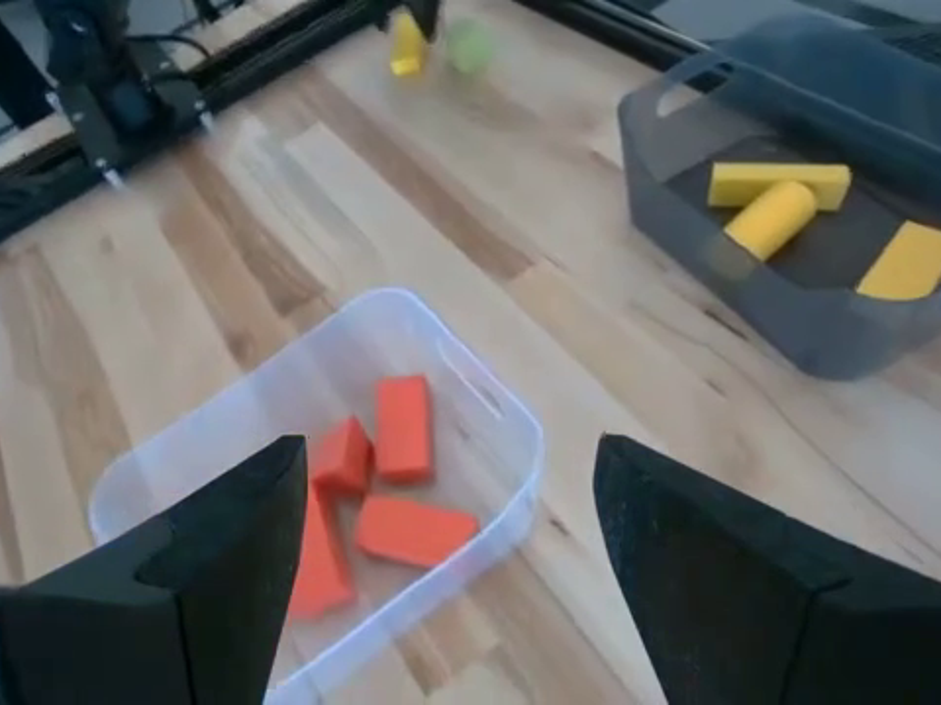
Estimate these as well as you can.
Seen from the wrist camera, the yellow block at (920, 255) is offset from the fingertips by 275 millimetres to the right.
The range from the camera to the yellow block at (920, 255) is 342 millimetres.
